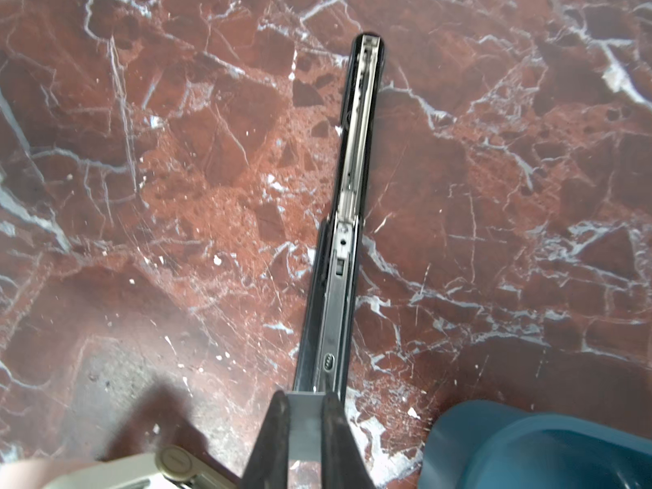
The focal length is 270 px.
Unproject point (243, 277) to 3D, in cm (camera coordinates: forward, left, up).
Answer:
(20.2, 6.2, -2.3)

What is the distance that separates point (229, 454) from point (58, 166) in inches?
9.72

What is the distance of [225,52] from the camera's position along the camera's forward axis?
9.31 inches

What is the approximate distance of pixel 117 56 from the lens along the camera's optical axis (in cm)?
22.8

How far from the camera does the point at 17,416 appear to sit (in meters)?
0.170

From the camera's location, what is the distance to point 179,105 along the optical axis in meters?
0.224

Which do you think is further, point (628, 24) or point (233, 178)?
point (628, 24)

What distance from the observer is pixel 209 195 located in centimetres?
21.1

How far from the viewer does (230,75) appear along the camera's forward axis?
0.763 feet

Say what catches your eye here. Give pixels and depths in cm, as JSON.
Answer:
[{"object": "opened black stapler", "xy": [349, 203], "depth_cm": 19.3}]

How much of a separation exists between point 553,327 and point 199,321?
257 millimetres

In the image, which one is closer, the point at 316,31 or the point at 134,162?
the point at 134,162

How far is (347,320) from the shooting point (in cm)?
17.5

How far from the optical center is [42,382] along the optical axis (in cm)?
17.6

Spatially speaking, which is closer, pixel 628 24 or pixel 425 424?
pixel 425 424

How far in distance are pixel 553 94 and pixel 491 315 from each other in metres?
0.187

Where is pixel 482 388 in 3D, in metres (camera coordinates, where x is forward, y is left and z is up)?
(0.203, -0.108, -0.095)

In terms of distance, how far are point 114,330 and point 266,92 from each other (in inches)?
8.35
